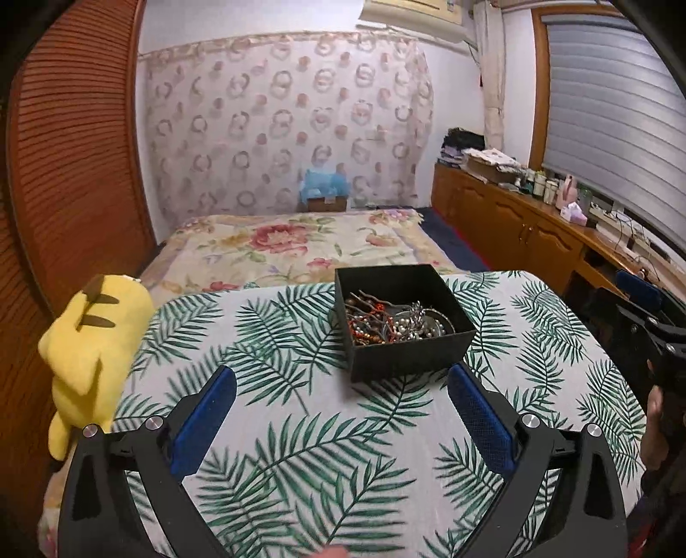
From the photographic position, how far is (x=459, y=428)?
21.0 cm

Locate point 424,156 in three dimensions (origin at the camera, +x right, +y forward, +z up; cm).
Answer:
(70.8, 200.0, 118.4)

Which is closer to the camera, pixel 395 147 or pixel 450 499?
pixel 450 499

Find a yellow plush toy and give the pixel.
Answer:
[92,344]

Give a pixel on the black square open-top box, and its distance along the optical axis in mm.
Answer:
(411,362), 248 mm

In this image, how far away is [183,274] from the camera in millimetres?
836

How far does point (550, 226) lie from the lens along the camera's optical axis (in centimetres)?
106.0

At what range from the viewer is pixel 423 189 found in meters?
2.170

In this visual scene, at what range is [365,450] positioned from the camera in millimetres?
198

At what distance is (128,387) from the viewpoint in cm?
21.7

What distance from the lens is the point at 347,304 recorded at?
12.87 inches

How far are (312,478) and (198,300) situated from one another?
292mm

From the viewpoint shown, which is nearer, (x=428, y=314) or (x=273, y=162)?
(x=428, y=314)

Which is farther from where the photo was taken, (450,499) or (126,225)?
(126,225)

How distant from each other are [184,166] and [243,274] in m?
1.465

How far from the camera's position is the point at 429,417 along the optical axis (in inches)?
8.74

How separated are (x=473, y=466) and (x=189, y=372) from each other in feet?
1.000

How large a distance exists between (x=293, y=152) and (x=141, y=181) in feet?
4.007

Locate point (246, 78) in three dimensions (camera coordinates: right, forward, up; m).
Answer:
(-0.706, 1.366, 1.567)
